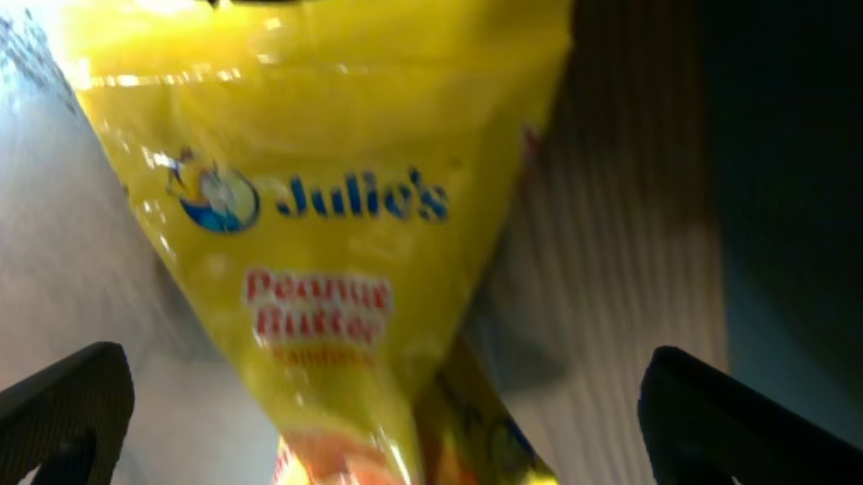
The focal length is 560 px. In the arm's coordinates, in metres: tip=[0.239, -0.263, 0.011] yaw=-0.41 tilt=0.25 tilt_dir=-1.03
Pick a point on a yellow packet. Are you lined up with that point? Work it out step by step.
Yellow packet: at (318, 123)
Spot straight below the gripper: (376, 374)
Offset right in the picture ≈ -0.007 m
Offset up in the picture ≈ 0.048 m
Picture right, in the arm's axes = (cos(yaw), sin(yaw)) = (cos(-0.41), sin(-0.41)) = (0.917, -0.399)
Picture up, in the arm's axes = (-sin(yaw), cos(yaw)) = (0.399, 0.917)
Move = offset right × picture right + offset up × picture up = -0.007 × (0.917, -0.399) + 0.048 × (0.399, 0.917) = (0.013, 0.047) m
New position = tip + move = (0.239, -0.263) + (0.013, 0.047) = (0.252, -0.216) m
Length of the move = √(0.013² + 0.047²) = 0.049 m
Lined up (within 0.02 m)? 0.049 ≥ 0.02, so no
